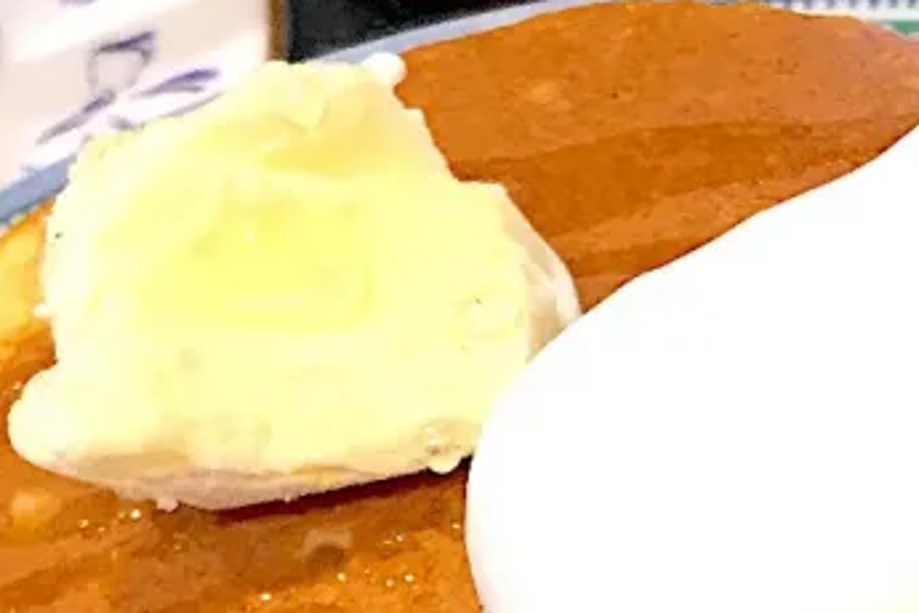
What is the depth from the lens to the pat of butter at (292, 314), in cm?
25.7
